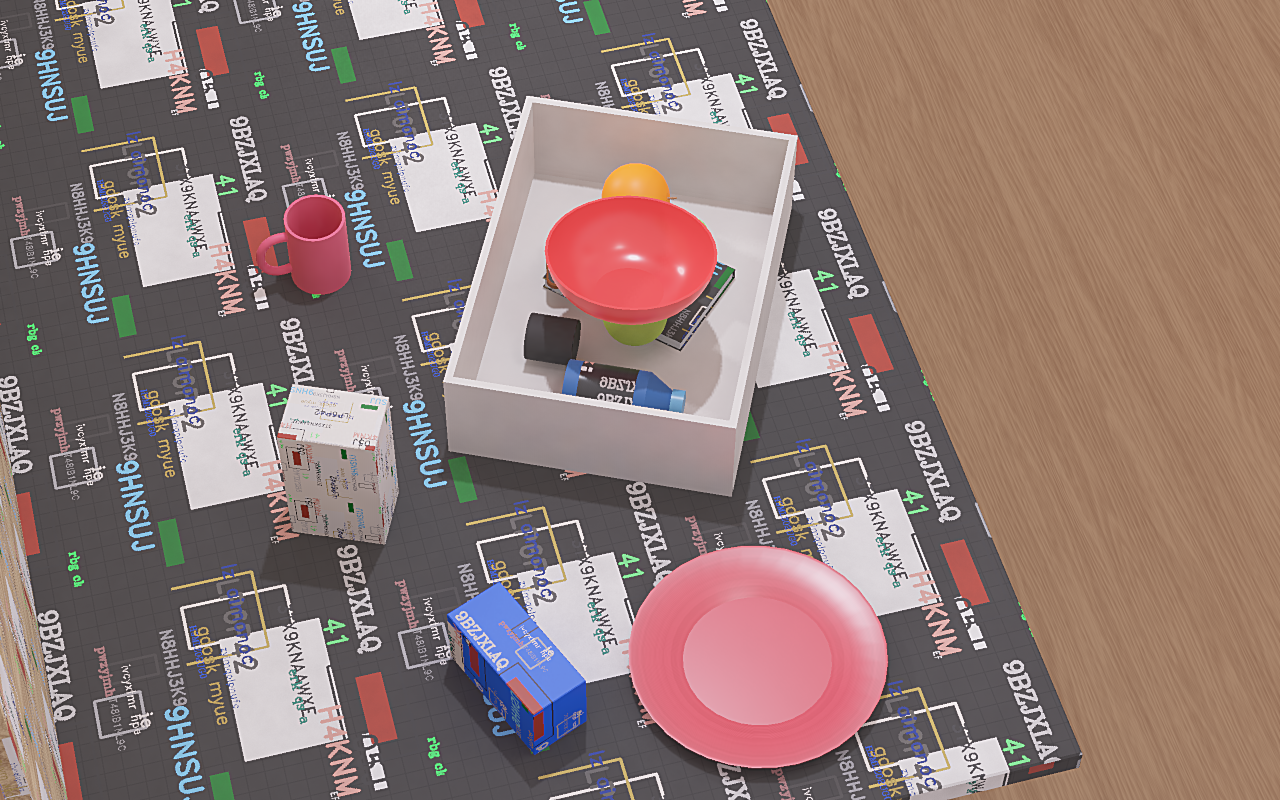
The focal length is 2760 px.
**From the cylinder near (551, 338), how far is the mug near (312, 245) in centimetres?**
28cm

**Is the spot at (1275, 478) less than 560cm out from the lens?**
Yes

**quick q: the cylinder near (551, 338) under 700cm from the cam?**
Yes

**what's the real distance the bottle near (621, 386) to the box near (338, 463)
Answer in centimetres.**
33cm

